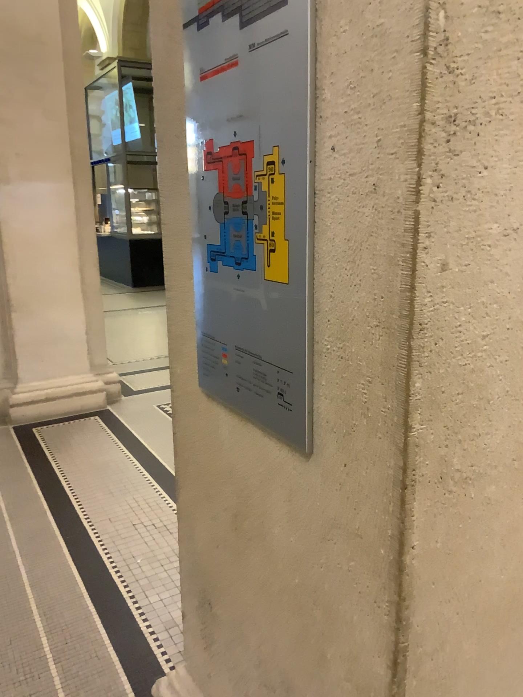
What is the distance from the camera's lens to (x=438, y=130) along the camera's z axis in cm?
68

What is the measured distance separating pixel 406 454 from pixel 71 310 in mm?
4074

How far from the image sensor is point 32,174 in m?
4.12

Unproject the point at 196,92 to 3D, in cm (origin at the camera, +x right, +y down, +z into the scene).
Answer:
(-12, -48, 111)

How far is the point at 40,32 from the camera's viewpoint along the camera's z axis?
4008 mm

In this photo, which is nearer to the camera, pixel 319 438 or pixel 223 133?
pixel 319 438

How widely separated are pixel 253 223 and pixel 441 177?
38 cm

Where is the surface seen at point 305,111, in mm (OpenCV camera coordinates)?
(63, -323, 817)

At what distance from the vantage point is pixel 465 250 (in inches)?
29.1

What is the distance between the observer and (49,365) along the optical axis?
4.43 metres

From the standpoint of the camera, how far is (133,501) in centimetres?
317

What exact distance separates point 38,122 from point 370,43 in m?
3.96

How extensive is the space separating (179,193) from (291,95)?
51 cm

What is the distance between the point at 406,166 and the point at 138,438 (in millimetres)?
3583

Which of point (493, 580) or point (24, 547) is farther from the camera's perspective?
point (24, 547)

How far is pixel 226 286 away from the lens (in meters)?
1.10

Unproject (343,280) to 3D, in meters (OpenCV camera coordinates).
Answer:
(0.12, -0.08, 0.81)

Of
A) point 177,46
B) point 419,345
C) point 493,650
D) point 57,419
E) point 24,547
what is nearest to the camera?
point 419,345

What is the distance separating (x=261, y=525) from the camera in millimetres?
1141

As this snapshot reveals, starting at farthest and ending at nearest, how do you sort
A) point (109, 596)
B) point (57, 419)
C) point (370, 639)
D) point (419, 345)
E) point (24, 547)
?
point (57, 419) > point (24, 547) > point (109, 596) > point (370, 639) > point (419, 345)

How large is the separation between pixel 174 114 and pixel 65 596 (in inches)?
79.2

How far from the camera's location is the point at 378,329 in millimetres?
762

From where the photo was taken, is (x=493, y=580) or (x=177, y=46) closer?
(x=493, y=580)
